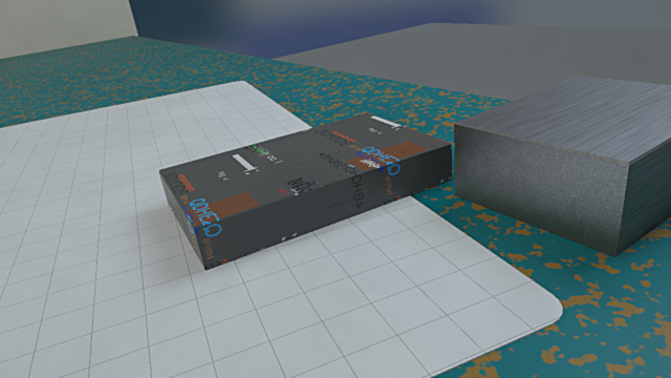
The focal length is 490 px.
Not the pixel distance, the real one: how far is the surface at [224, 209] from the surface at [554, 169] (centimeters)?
13.7 cm
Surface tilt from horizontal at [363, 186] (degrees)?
90°
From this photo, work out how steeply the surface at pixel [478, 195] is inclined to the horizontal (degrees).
90°
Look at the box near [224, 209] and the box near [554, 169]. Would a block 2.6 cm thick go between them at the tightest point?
nope
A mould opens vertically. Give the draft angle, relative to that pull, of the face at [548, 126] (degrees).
90°
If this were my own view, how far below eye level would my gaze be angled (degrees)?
25°
